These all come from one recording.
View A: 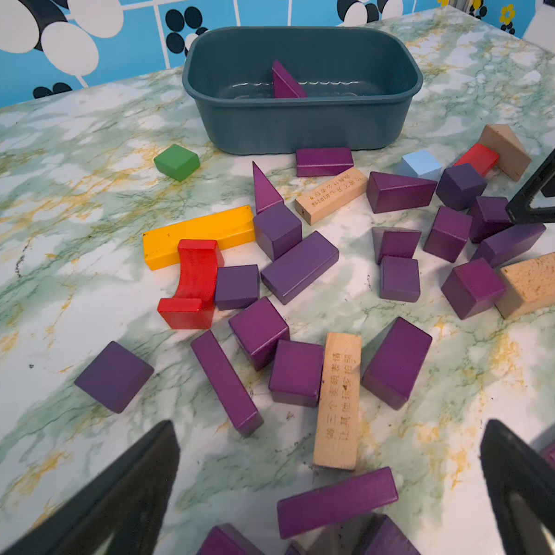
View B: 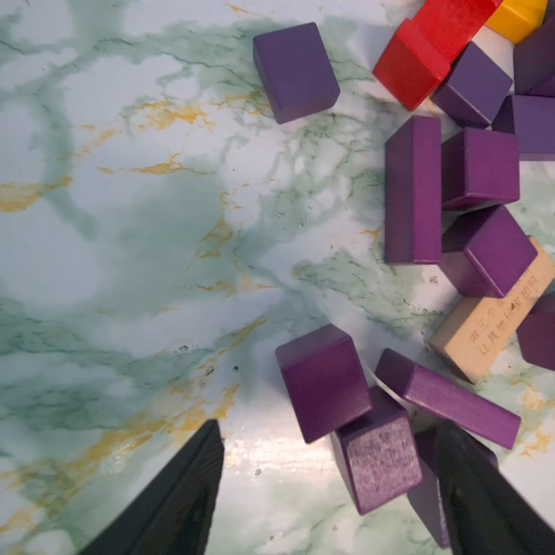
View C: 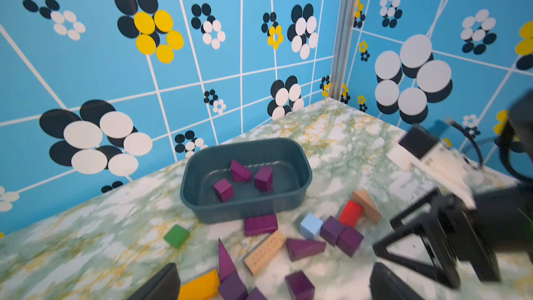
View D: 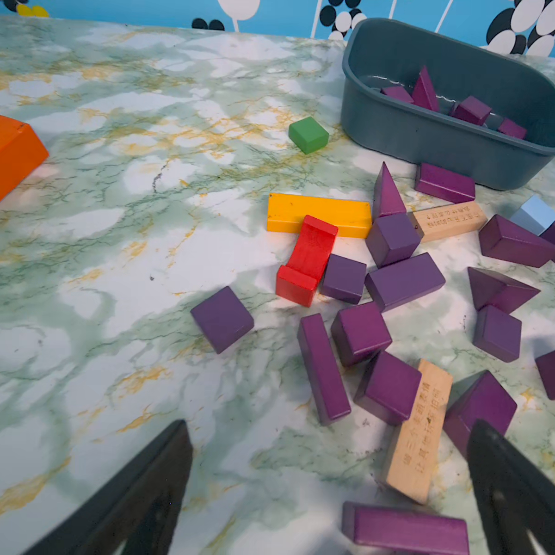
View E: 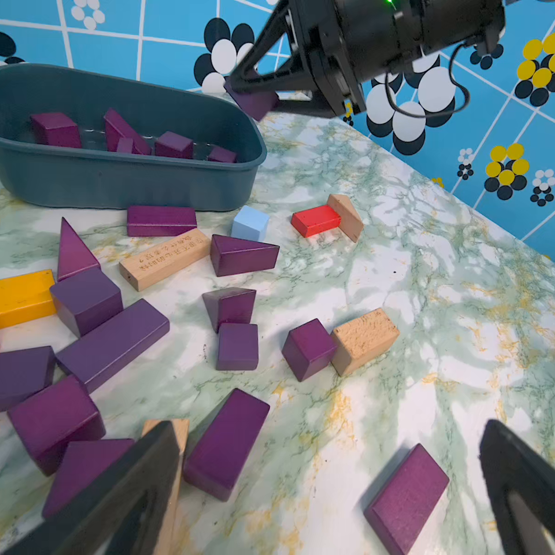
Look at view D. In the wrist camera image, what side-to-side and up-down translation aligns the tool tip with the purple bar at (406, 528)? 1.7 inches right and 3.8 inches down
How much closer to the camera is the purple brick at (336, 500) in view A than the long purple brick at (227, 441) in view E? 1.3 inches
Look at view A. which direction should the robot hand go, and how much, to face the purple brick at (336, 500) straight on 0.3 inches right and 3.3 inches down
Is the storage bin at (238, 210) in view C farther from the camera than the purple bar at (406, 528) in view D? Yes
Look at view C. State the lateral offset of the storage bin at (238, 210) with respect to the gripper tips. 2.2 inches left
